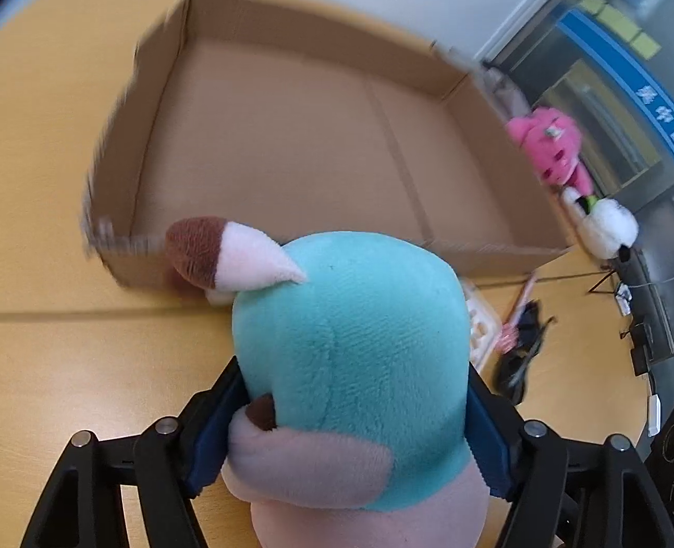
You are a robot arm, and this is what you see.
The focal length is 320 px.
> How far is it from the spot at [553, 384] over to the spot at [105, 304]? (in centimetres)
Approximately 44.2 centimetres.
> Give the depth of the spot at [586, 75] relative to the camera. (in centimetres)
Roughly 59.7 centimetres from the viewpoint.
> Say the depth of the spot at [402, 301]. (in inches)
It's 3.6 inches away.
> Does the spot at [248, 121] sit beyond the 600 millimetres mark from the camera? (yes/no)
no
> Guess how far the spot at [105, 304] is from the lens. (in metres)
It's roughly 0.167 metres from the lens.
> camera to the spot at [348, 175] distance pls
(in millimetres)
I'd estimate 293 millimetres.
